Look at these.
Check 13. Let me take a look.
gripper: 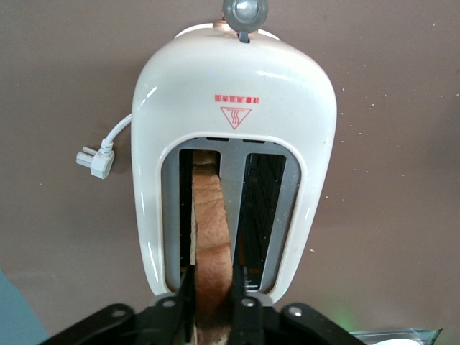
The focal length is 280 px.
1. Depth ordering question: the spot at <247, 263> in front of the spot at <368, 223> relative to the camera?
Yes
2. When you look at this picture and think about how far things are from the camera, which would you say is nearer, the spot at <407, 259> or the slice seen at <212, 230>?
The slice seen at <212, 230>
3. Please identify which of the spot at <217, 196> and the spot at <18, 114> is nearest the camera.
The spot at <217, 196>
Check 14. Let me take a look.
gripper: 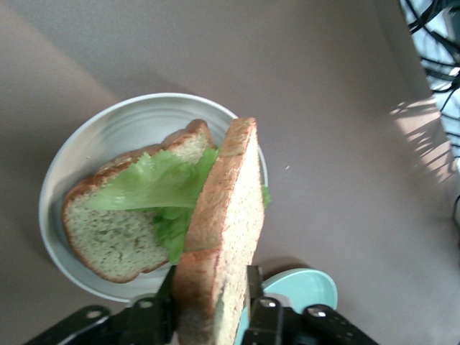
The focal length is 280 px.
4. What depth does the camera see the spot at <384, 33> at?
34.2 cm
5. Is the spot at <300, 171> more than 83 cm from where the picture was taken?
No
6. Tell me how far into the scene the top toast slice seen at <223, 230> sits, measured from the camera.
13.5 cm
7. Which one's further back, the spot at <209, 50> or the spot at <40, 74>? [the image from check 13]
The spot at <40, 74>
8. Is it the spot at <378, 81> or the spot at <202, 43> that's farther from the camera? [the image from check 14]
The spot at <378, 81>
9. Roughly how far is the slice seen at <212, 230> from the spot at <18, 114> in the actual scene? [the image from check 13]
29.6 cm
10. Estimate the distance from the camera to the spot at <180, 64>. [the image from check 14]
24.2 cm
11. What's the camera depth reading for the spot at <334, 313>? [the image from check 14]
10.8 cm
